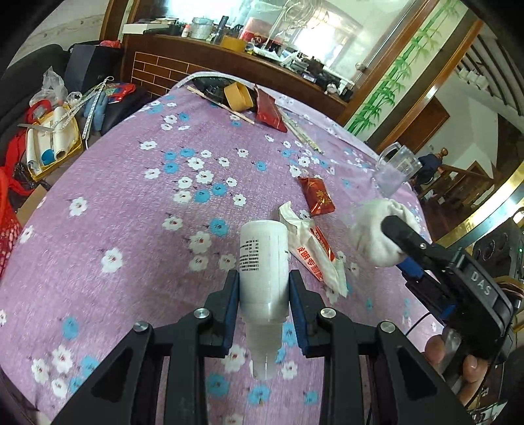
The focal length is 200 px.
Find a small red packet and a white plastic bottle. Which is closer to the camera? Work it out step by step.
Small red packet: at (317, 195), depth ~ 29.6 cm
White plastic bottle: at (263, 261), depth ~ 10.8 cm
Compare the depths: 10.8 < 29.6
Closer: white plastic bottle
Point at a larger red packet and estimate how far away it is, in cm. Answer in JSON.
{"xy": [270, 109], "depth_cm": 41.6}
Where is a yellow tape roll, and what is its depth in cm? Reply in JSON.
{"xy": [237, 96], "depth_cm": 35.8}
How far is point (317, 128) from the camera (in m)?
0.549
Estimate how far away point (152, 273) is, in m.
0.163
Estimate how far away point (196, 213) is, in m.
0.219
